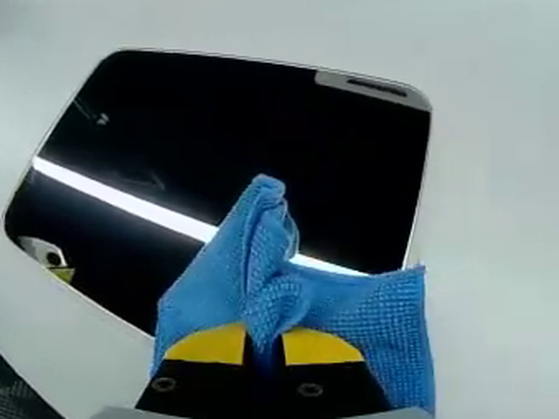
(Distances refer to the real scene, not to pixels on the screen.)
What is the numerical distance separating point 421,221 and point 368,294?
0.190 ft

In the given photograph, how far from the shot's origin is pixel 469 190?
0.147 metres

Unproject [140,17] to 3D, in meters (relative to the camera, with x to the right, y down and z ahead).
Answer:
(-0.116, -0.163, 0.245)

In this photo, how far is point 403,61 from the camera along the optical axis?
18.3cm

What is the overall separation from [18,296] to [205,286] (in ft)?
0.433

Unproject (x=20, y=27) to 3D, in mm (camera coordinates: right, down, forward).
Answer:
(-330, -227, 305)

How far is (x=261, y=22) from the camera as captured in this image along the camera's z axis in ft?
0.705

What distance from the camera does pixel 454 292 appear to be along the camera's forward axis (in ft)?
0.431

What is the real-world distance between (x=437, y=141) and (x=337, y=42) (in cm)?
9.1

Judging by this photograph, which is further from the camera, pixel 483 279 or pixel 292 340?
pixel 483 279

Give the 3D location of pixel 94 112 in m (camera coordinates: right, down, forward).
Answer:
(-0.122, -0.062, 0.199)

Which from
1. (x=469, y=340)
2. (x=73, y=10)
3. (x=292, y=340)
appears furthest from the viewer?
(x=73, y=10)

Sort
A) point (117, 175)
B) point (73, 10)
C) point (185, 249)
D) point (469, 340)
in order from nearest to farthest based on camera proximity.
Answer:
1. point (469, 340)
2. point (185, 249)
3. point (117, 175)
4. point (73, 10)

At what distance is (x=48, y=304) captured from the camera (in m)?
0.153

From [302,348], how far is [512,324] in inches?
3.95

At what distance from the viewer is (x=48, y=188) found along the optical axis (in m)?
0.180

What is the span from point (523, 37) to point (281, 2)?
7.31 inches

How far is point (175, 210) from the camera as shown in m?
0.161

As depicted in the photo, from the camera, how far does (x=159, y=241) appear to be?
0.156 m

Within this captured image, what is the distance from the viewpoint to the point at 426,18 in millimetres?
197

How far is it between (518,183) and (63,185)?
0.826 ft

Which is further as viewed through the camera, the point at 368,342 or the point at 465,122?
the point at 465,122

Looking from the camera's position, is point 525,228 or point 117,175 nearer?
point 525,228
